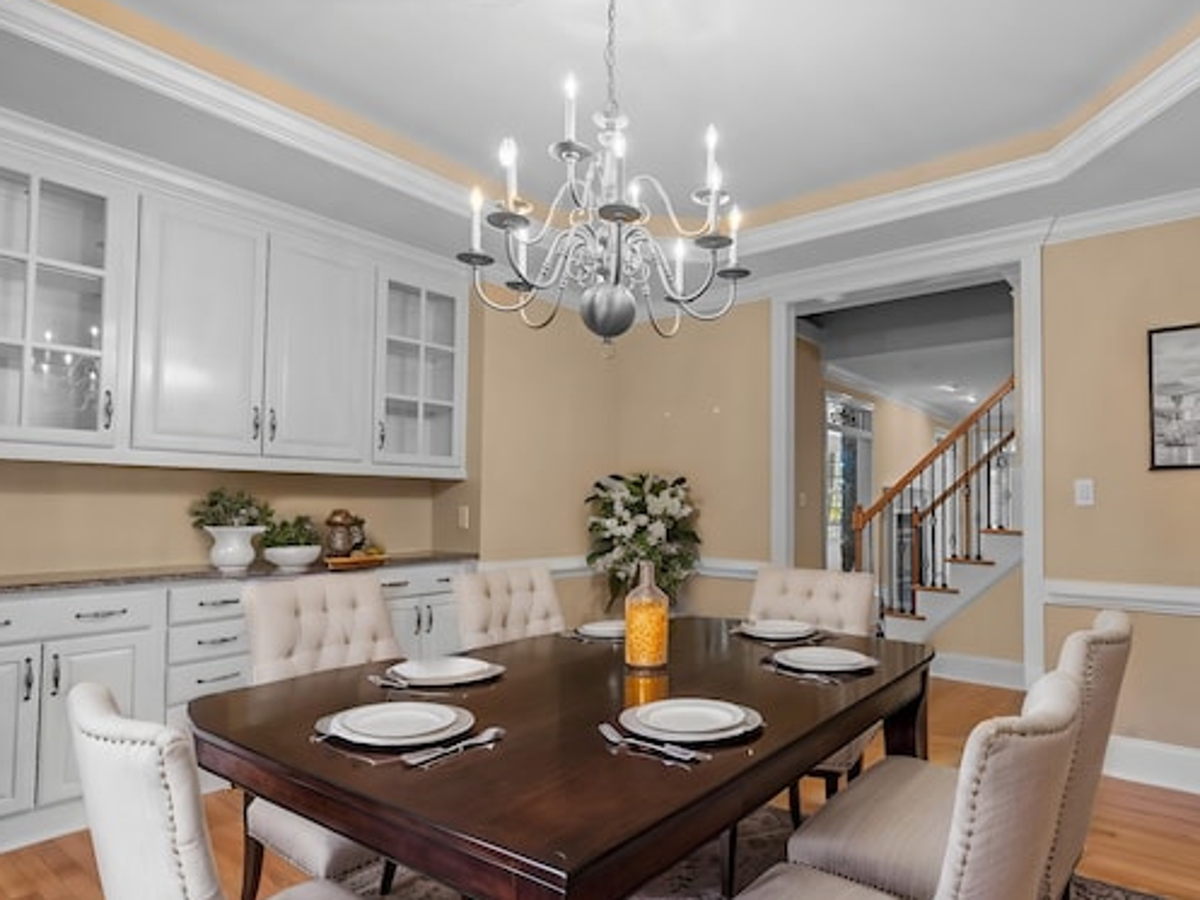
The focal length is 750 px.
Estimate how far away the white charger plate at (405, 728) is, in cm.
143.9
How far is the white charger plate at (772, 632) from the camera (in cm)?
239.5
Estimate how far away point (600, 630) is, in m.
2.404
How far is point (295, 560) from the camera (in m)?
3.377
